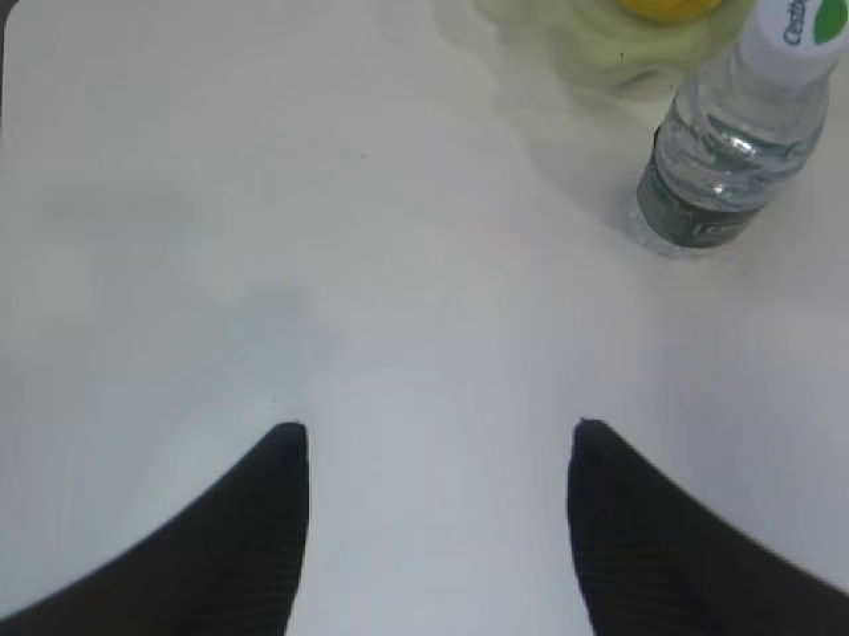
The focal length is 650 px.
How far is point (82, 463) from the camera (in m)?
0.411
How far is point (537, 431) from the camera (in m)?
0.362
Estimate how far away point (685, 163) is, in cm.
28.0
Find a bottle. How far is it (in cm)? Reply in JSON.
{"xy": [740, 129], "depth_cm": 24.8}
